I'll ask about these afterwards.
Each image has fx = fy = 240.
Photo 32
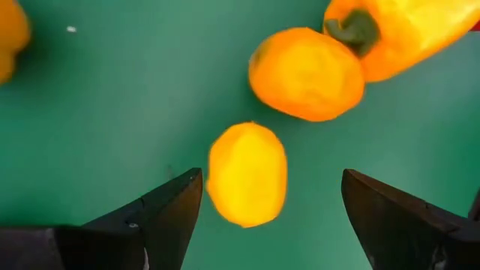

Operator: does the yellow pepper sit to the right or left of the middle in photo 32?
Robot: Right.
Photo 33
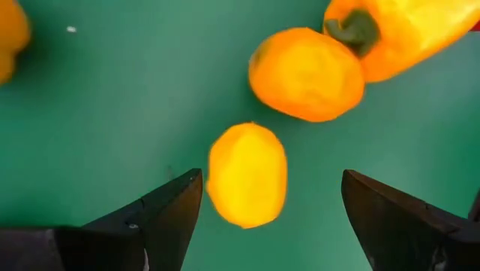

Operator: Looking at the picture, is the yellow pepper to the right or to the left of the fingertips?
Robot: Right.
